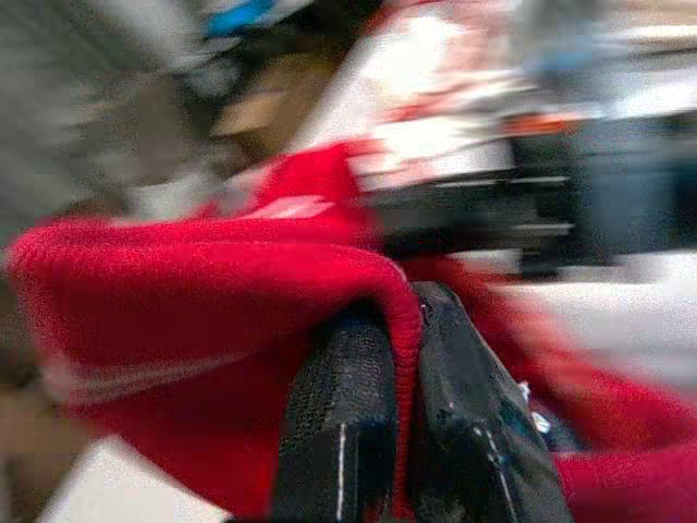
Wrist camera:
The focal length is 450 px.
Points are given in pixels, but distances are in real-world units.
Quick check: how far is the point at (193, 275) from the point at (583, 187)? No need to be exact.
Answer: 0.12 m
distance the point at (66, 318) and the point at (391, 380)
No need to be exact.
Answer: 0.05 m
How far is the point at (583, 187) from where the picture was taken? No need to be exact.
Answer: 0.14 m
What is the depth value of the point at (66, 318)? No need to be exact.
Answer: 0.07 m
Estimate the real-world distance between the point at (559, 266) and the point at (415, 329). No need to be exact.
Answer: 0.10 m
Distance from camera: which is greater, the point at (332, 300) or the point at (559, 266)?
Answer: the point at (559, 266)
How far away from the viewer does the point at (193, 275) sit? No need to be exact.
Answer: 0.07 m
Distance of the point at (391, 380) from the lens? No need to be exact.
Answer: 0.06 m
